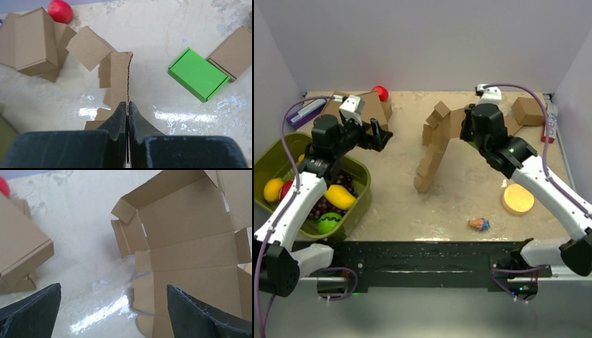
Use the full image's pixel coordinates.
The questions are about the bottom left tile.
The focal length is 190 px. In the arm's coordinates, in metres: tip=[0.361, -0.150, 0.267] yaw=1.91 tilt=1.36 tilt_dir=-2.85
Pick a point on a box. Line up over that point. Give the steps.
Box: pixel (192, 260)
Spot straight below the gripper: (90, 332)
Offset right in the picture ≈ 0.149 m
Offset up in the picture ≈ 0.095 m
Picture right, in the arm's axes = (cos(yaw), sin(yaw)) = (cos(1.91), sin(1.91)) = (-0.333, 0.943)
Picture up, in the arm's axes = (-sin(yaw), cos(yaw)) = (-0.943, -0.333)
Move = offset right × picture right + offset up × picture up = 0.149 × (-0.333, 0.943) + 0.095 × (-0.943, -0.333) = (-0.139, 0.109) m
New position = tip + move = (0.361, -0.150) + (-0.139, 0.109) = (0.222, -0.041) m
Distance to move = √((-0.139)² + 0.109²) = 0.177 m
Lined up before the move (within 0.02 m)? 0.177 ≥ 0.02, so no
